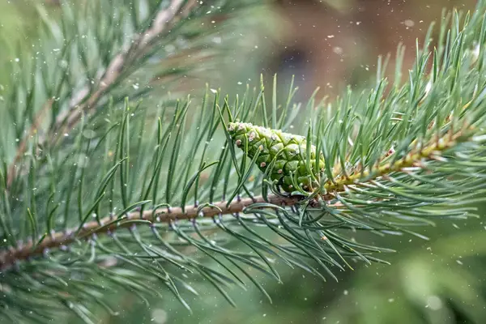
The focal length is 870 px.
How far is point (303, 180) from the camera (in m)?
0.318
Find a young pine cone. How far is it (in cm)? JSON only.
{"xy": [284, 153], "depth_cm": 31.7}
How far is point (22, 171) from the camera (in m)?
0.402
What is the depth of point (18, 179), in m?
0.395
